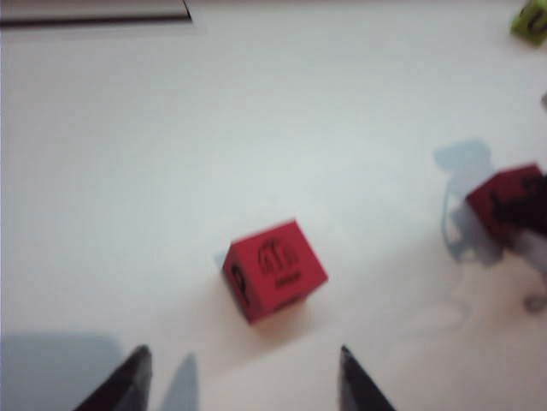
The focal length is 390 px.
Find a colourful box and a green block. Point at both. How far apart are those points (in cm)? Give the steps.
Colourful box: pixel (272, 269), depth ≈ 25.3 cm
Green block: pixel (528, 25), depth ≈ 57.8 cm
Offset across the image ≈ 48.8 cm
Depth offset = 57.8 − 25.3 = 32.5 cm
Distance = √(offset across the image² + depth offset²) = √(48.8² + 32.5²) = 58.6 cm
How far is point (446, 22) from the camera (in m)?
0.56
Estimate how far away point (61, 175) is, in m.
0.30
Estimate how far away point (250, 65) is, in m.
0.41
